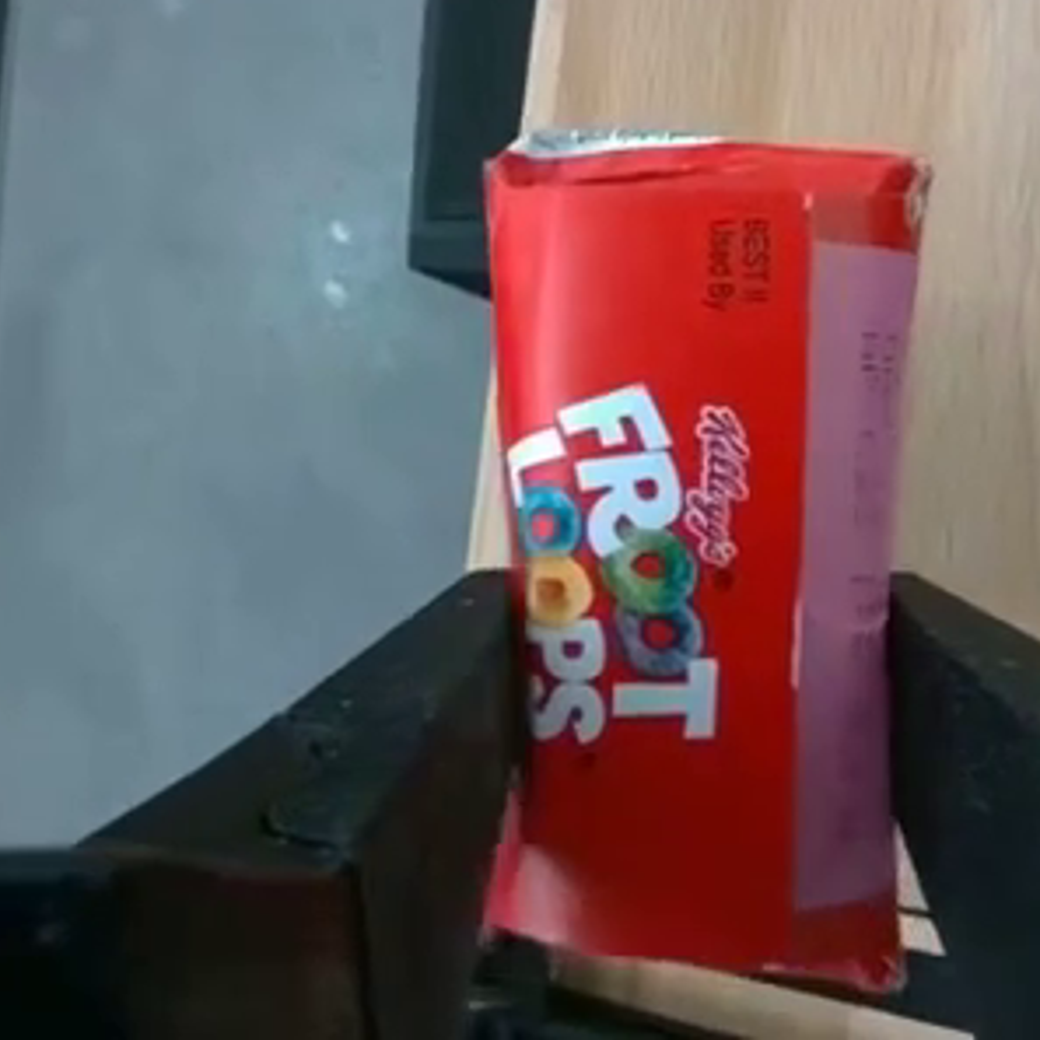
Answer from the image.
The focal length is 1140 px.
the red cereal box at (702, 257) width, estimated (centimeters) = 3
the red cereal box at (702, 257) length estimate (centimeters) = 7
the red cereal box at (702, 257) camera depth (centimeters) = 9
